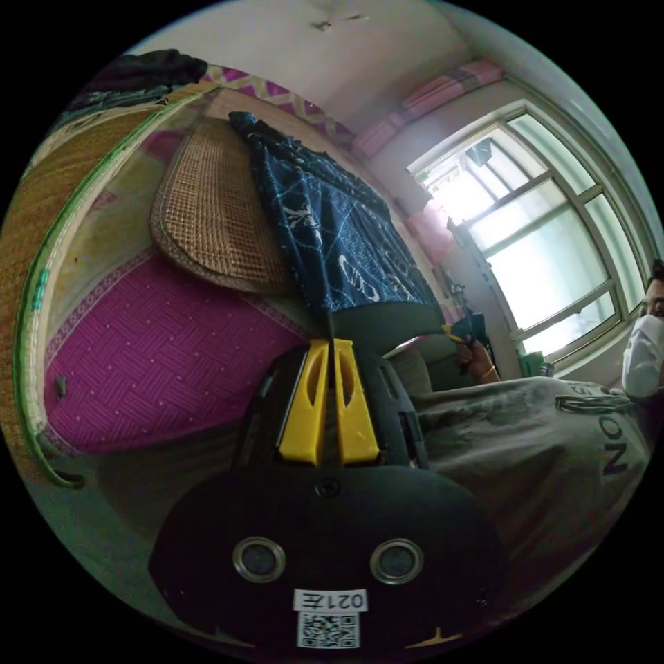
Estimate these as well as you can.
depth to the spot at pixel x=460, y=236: 1457 millimeters
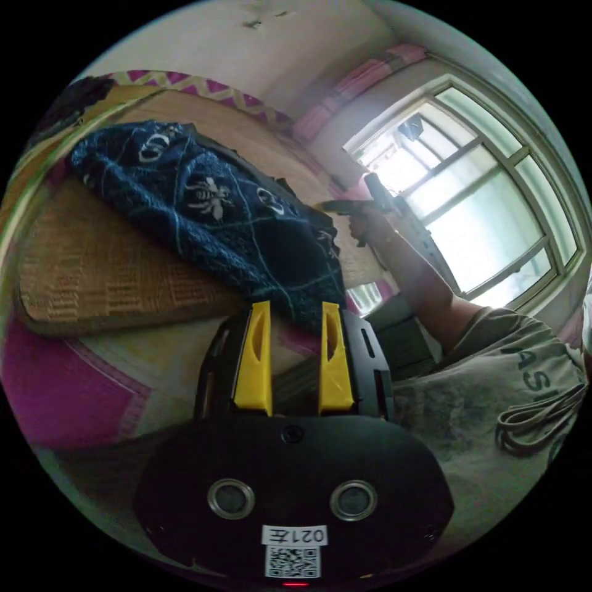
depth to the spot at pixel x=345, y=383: 69 millimeters
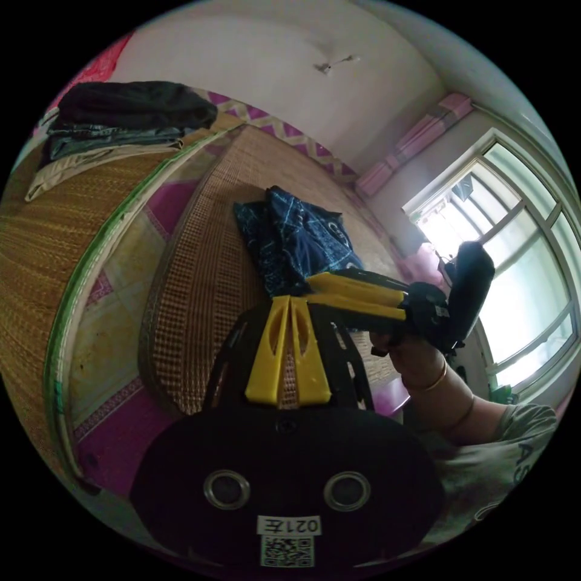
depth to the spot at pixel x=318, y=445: 41 millimeters
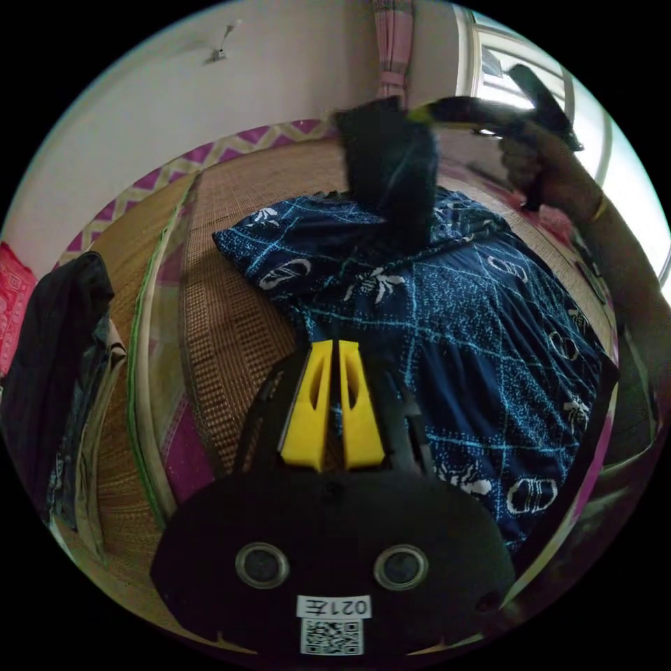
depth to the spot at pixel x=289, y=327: 204 millimeters
